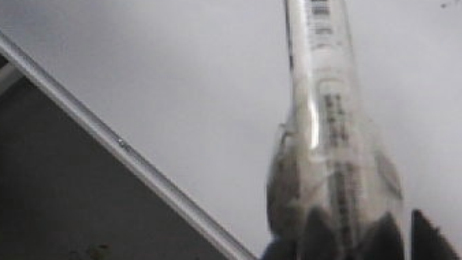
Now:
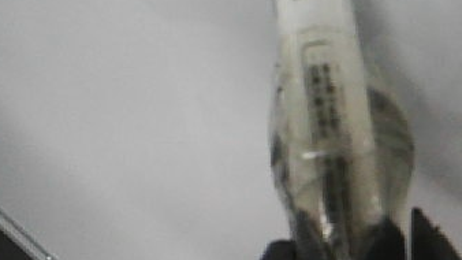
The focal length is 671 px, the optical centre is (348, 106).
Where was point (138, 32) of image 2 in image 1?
out of view
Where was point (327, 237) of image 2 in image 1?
moved
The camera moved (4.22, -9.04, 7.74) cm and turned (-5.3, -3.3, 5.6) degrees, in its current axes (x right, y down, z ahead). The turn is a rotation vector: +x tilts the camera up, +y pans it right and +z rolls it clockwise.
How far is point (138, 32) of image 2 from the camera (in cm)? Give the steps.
Match in image 1: out of view, so can't triangulate
Depth by eye ≈ 22.7 cm
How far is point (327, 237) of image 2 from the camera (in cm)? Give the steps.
Match in image 1: it moved, so can't triangulate
Depth by eye ≈ 10.6 cm
